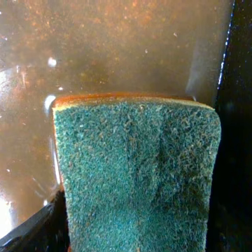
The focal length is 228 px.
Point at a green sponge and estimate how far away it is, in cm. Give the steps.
Pixel: (136, 174)
Opposite edges: (59, 172), (212, 172)
Apparent span = 212 - 59 = 153 px
Physical span ~ 5.1 cm
Distance from the camera = focal length * physical span / apparent span = 228 * 5.1 / 153 = 7.6 cm
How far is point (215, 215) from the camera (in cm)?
8.2
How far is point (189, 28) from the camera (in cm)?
9.8
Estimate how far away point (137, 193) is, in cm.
7.7
